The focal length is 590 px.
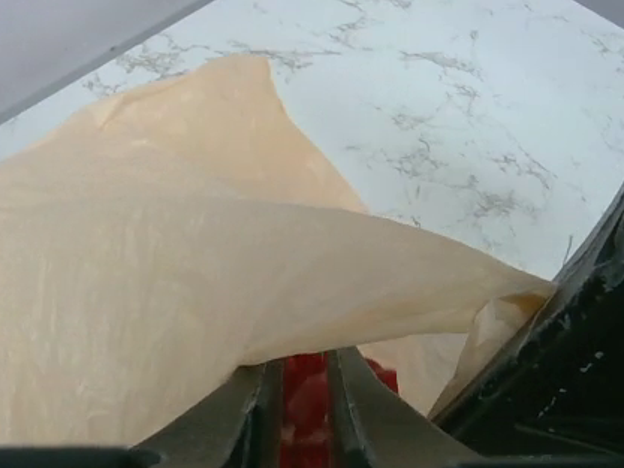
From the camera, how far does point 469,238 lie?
432 mm

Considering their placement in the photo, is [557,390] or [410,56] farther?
[410,56]

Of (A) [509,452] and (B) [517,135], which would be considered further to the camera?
(B) [517,135]

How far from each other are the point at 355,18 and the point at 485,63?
12.8 centimetres

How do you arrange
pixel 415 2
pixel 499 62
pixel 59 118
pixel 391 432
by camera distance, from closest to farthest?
1. pixel 391 432
2. pixel 59 118
3. pixel 499 62
4. pixel 415 2

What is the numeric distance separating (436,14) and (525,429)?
0.525 metres

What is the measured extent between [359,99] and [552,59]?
0.186 meters

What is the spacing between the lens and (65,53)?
20.23 inches

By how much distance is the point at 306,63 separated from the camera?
1.734ft

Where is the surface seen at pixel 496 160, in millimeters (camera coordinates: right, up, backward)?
(147, 58, -474)

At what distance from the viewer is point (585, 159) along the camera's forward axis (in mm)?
478

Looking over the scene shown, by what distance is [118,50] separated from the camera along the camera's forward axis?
0.532 meters

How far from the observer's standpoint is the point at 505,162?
0.473m

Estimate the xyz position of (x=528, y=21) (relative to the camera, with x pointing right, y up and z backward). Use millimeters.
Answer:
(205, 200, -566)

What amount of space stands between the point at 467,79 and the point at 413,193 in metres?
0.137

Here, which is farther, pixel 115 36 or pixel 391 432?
pixel 115 36

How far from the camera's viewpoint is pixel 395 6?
57.4cm

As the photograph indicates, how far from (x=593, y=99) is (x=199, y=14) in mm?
362

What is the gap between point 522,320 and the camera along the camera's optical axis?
0.116 metres

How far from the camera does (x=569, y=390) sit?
0.101m

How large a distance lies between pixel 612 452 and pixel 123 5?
21.21 inches

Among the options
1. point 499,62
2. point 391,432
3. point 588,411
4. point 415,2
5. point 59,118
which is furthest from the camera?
point 415,2

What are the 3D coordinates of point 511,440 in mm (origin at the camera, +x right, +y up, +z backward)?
(39, -41, -113)
